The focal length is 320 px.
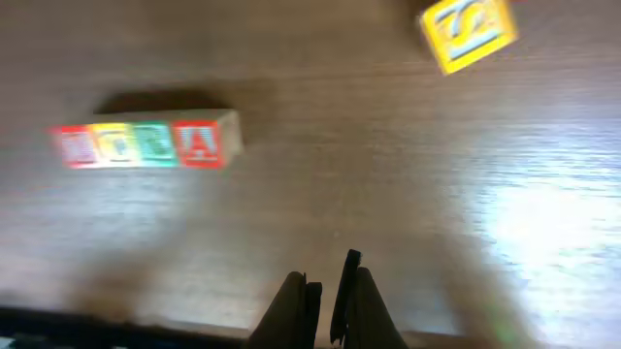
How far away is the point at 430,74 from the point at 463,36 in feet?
0.12

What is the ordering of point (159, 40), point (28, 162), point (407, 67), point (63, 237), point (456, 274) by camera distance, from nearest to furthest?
point (407, 67)
point (159, 40)
point (456, 274)
point (28, 162)
point (63, 237)

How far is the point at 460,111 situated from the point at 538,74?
0.133 ft

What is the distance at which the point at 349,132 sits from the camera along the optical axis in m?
0.20

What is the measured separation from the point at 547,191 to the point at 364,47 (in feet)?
0.46

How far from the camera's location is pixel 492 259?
8.54 inches

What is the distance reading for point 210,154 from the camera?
191 mm

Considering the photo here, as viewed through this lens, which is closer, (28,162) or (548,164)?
(548,164)

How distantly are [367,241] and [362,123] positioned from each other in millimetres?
90

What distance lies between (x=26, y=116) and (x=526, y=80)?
0.34 metres

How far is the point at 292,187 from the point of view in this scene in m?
0.22

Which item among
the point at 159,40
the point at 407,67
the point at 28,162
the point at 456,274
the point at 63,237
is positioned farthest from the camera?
the point at 63,237

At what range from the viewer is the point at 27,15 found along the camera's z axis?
0.21 m

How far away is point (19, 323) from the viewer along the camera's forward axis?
36.9 cm

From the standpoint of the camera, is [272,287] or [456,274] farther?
[272,287]

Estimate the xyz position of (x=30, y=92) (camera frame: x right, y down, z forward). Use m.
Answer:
(-0.206, -0.061, 0.232)

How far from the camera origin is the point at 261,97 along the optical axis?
0.20 m

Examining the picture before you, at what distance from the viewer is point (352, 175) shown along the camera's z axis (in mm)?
210

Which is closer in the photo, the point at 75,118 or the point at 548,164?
the point at 548,164

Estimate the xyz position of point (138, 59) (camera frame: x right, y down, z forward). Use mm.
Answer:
(-111, -75, 204)

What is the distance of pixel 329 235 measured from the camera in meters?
0.24

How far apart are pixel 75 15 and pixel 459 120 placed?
247 millimetres

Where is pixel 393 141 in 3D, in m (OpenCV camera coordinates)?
(0.053, -0.020, 0.194)
